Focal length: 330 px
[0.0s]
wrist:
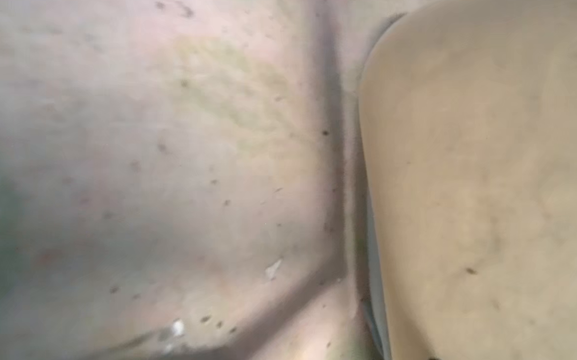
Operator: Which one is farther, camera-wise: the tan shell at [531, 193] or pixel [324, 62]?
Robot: pixel [324, 62]
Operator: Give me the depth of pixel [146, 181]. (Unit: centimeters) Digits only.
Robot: 8
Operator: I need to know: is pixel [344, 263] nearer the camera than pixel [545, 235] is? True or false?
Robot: False.
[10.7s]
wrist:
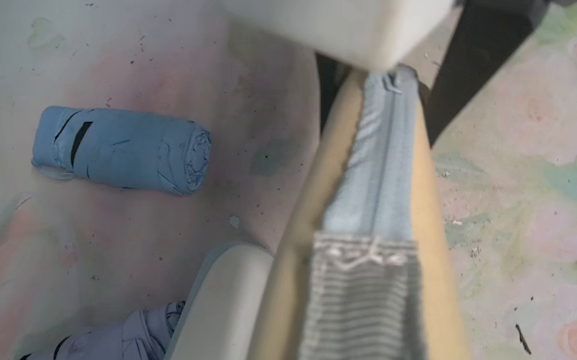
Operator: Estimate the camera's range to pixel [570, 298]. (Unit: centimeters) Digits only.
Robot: 24
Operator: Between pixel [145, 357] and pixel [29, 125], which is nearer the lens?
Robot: pixel [145, 357]
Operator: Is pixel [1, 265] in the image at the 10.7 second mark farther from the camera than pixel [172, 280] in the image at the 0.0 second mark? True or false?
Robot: True.
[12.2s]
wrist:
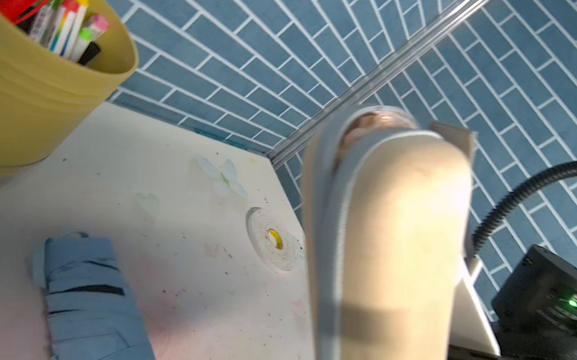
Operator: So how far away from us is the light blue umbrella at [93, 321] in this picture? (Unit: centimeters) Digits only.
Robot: 29
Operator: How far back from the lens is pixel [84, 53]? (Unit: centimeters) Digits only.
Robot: 32
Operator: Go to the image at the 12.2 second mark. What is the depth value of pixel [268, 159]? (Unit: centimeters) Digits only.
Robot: 82
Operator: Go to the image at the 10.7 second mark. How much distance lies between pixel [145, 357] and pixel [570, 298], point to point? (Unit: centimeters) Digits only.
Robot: 34
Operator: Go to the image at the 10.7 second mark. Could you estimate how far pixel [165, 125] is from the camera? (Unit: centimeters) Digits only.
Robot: 29
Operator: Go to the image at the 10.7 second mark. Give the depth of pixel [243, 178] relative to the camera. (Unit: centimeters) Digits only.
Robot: 32
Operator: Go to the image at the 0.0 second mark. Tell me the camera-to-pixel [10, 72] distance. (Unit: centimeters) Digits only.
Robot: 7
